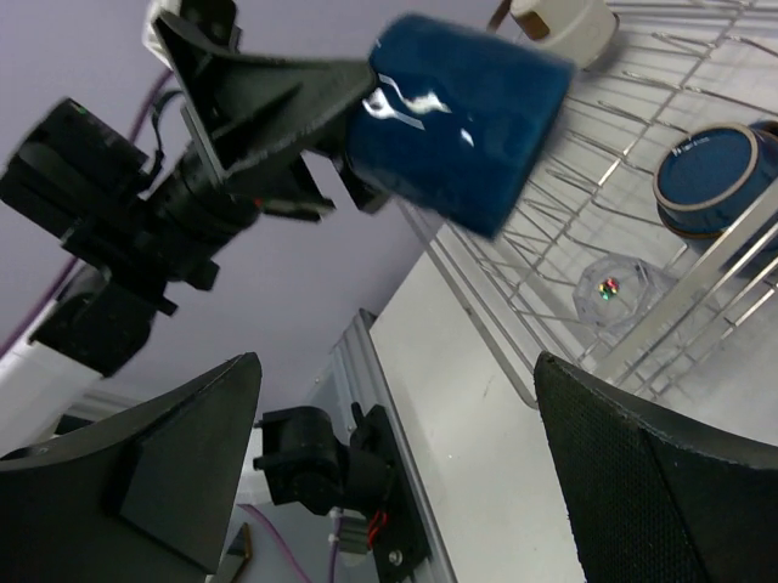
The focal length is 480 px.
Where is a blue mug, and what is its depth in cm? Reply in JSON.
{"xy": [450, 132], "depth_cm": 19.6}
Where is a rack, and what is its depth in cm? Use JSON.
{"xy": [689, 66], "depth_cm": 40.6}
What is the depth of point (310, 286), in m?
0.711
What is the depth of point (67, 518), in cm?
6.6
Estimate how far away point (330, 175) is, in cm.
63.0
